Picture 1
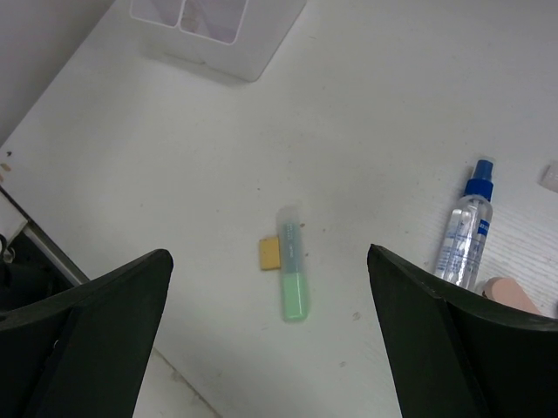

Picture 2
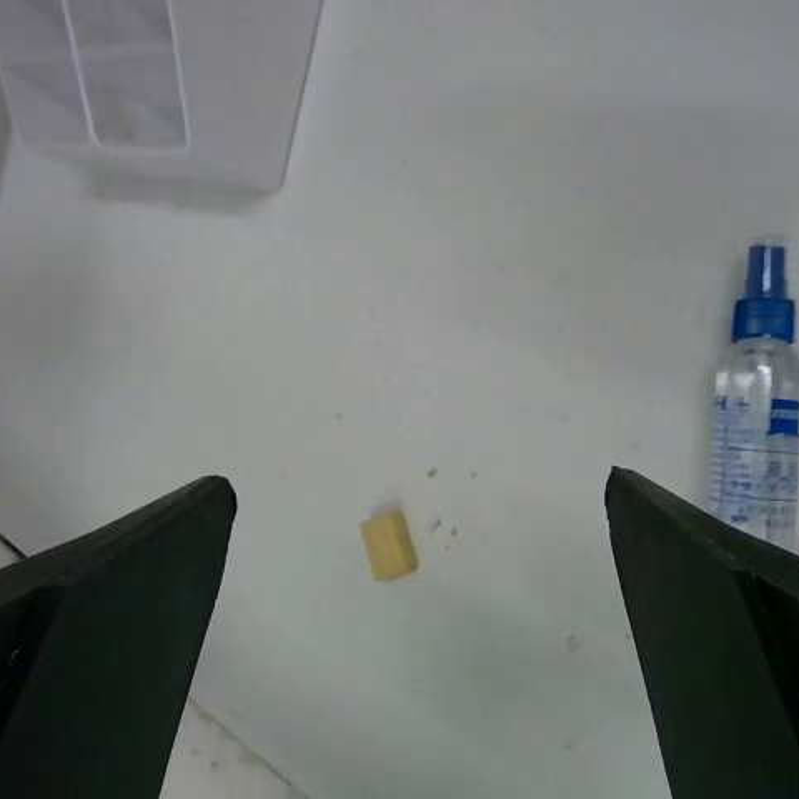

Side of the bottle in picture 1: right.
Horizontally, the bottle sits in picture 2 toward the right.
